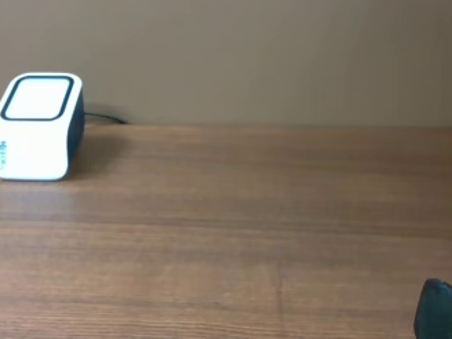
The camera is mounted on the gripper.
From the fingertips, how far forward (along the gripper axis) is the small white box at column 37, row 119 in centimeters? 38.2cm
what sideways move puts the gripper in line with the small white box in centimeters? left by 18.3cm
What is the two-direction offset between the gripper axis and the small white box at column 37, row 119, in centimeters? left by 18.3cm; down by 11.6cm
